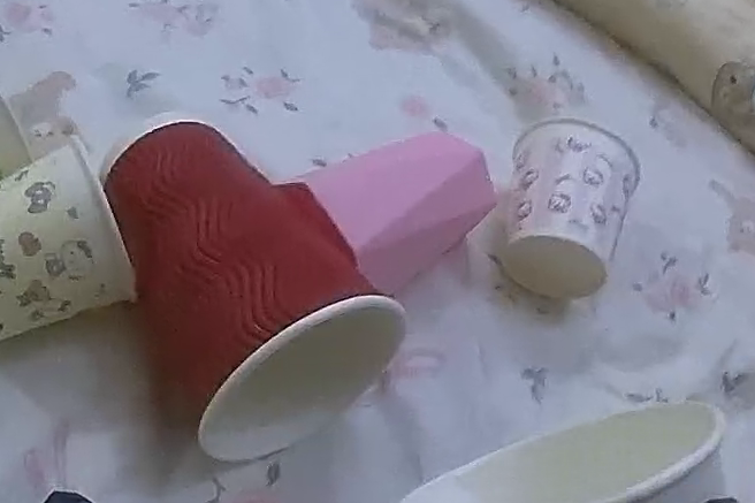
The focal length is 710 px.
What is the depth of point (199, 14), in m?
0.393
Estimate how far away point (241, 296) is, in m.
0.224
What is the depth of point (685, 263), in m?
0.387
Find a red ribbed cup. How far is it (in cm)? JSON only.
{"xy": [236, 257], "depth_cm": 23.3}
